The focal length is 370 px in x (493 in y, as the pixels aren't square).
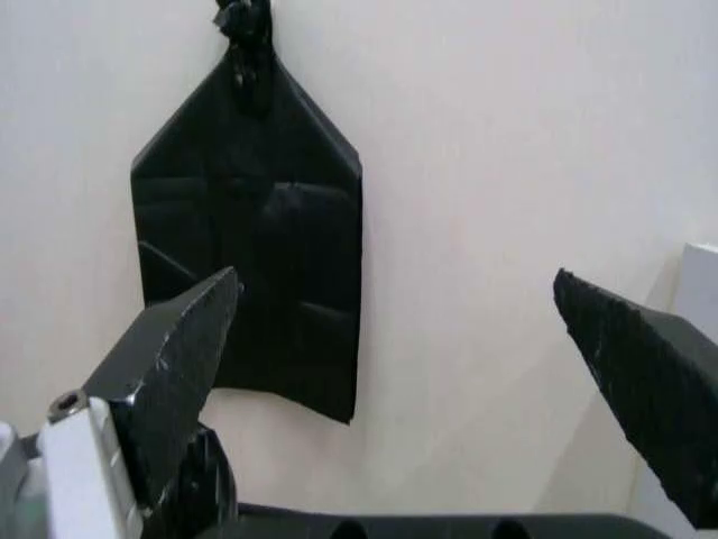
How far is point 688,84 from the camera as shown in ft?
1.402

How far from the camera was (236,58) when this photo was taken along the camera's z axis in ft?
1.478

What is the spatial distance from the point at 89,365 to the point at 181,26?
42.0 centimetres

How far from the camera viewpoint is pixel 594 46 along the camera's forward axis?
0.431m

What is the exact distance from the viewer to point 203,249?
489mm

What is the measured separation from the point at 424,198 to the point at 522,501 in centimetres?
36.9

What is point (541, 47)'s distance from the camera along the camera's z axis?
43.7cm

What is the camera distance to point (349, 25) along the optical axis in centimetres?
45.7

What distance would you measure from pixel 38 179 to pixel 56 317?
0.161m

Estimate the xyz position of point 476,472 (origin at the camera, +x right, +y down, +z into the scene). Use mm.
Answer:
(179, 224, 536)

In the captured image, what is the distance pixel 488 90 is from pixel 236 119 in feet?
1.044

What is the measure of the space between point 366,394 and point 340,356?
7.6 centimetres

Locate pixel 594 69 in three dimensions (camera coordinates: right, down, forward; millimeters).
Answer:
(289, -183, 435)

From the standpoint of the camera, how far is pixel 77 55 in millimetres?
499

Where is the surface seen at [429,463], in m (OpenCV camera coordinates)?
(0.110, 0.216, 0.542)

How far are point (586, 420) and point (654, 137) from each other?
29.1cm

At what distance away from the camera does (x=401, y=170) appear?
18.84 inches

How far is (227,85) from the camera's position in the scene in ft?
1.494
